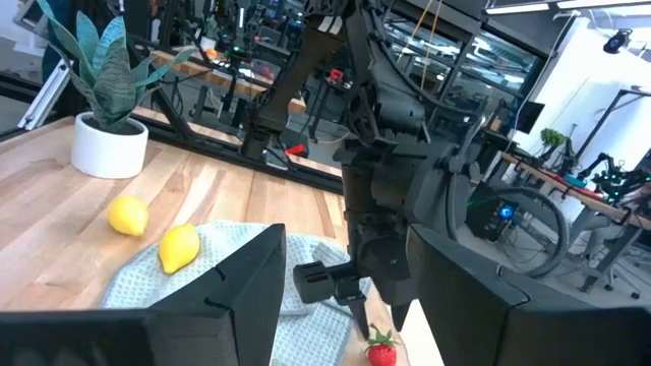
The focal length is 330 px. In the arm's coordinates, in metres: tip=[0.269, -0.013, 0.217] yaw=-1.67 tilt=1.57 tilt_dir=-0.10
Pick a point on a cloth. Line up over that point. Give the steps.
Cloth: pixel (312, 330)
Spot straight below the gripper: below the image
Offset right in the image ≈ 0.062 m
Offset up in the image ≈ 0.202 m
Image right, in the arm's axes = (cos(yaw), sin(yaw)) = (cos(-1.67), sin(-1.67)) = (-0.099, -0.995)
Image up, in the arm's axes = (-sin(yaw), cos(yaw)) = (0.995, -0.099)
Move = offset right × image right + offset up × image up = 0.062 × (-0.099, -0.995) + 0.202 × (0.995, -0.099) = (0.195, -0.082) m
New position = tip + move = (0.269, -0.013) + (0.195, -0.082) = (0.464, -0.095) m
Length of the move = √(0.195² + (-0.082)²) = 0.212 m
Lined up before moving (within 0.02 m)? 0.212 ≥ 0.02, so no
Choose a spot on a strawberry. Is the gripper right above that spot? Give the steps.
Strawberry: pixel (376, 351)
Spot straight below the gripper: below the image
Offset right in the image ≈ 0.137 m
Offset up in the image ≈ 0.189 m
Image right, in the arm's axes = (cos(yaw), sin(yaw)) = (cos(-1.67), sin(-1.67)) = (-0.099, -0.995)
Image up, in the arm's axes = (-sin(yaw), cos(yaw)) = (0.995, -0.099)
Move = offset right × image right + offset up × image up = 0.137 × (-0.099, -0.995) + 0.189 × (0.995, -0.099) = (0.174, -0.155) m
New position = tip + move = (0.269, -0.013) + (0.174, -0.155) = (0.443, -0.168) m
Length of the move = √(0.174² + (-0.155)²) = 0.233 m
Lined up (within 0.02 m)? 0.233 ≥ 0.02, so no
